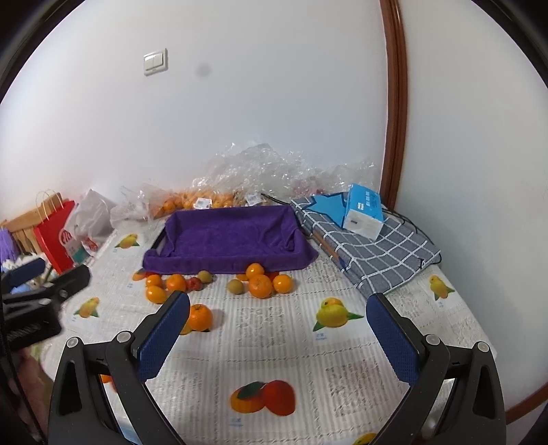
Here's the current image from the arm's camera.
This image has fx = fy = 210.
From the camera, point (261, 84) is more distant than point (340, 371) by 30.0 cm.
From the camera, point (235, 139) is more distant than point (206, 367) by 38.4 cm.
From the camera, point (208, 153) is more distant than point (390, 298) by 30.6 cm.
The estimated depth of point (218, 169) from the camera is 65.1 cm.
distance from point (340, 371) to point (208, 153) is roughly 68.2 cm
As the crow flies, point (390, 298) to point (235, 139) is 61.4 cm.
